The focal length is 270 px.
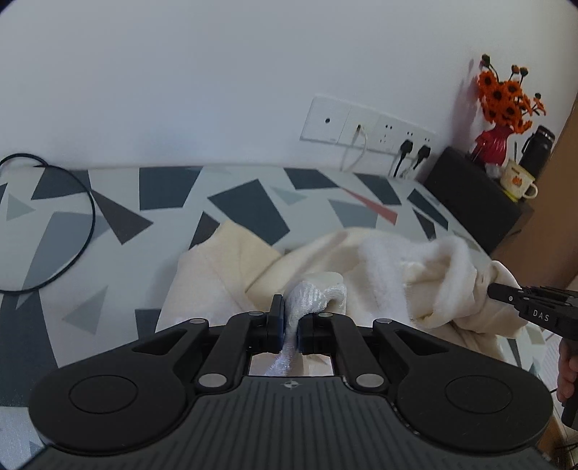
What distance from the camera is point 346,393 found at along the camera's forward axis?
55 mm

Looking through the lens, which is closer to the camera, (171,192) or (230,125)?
(171,192)

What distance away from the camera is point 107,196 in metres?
0.325

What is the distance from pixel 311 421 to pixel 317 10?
52.7 cm

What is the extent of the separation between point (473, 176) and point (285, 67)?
57.9cm

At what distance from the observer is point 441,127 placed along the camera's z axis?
671 mm

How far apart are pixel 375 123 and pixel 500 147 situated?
1.504 ft

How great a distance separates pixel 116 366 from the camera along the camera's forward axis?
2.19 inches

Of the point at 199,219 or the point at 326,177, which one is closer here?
the point at 199,219

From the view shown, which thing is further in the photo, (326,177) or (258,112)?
(326,177)

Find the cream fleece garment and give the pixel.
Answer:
[379,268]

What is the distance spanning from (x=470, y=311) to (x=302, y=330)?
29.3 cm

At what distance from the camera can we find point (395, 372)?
0.068 m

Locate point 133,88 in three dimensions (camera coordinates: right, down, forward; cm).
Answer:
(-24.8, -23.5, 32.4)

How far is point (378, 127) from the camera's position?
1.913ft

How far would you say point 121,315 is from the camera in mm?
217

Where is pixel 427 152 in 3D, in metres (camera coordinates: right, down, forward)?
(0.402, -0.250, 0.692)

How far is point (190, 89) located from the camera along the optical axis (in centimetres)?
37.0
